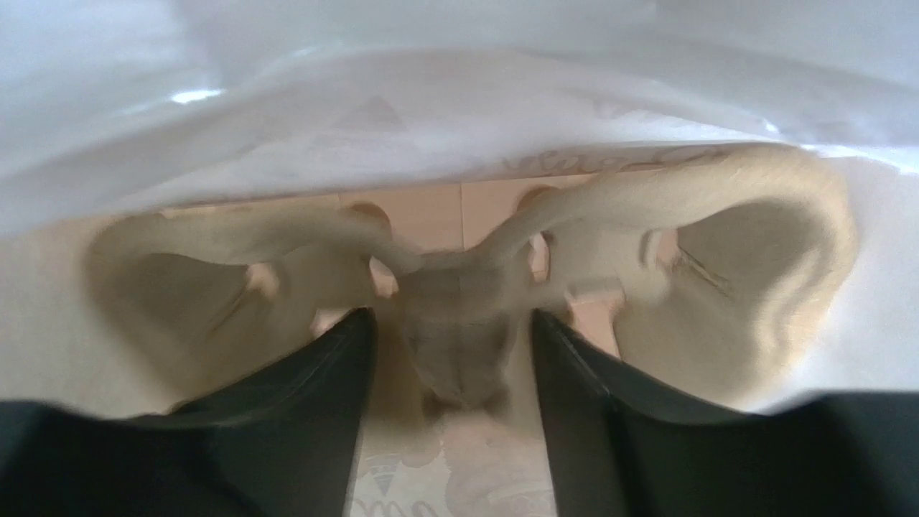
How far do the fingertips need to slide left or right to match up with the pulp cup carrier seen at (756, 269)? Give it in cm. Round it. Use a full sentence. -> Measured sideways from the fingers, the position of the pulp cup carrier seen at (756, 269) is 9cm right.
